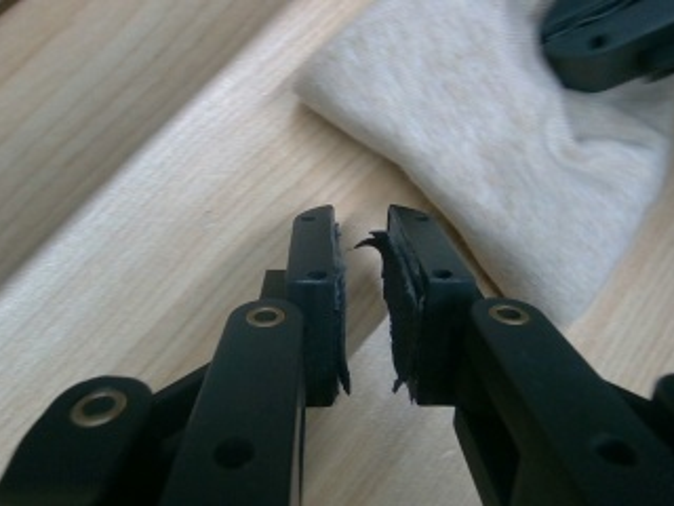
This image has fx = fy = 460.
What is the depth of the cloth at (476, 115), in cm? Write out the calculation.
Real span ~ 8.1 cm
Endpoints: (346, 29), (639, 224)
Apparent span = sqrt((639 - 346)**2 + (224 - 29)**2) = 352 px
Distance = focal length * real span / apparent span = 460 * 8.1 / 352 = 10.6 cm
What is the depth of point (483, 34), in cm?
10.4
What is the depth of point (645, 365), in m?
0.124
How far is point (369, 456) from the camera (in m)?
0.107
